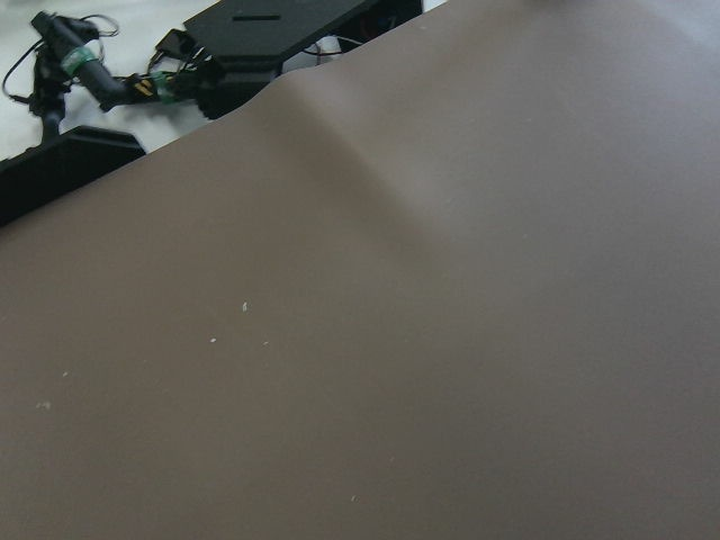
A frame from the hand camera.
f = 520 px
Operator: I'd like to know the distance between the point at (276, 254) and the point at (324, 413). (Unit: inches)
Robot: 5.5 in
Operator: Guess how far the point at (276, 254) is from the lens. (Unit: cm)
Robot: 43.2 cm
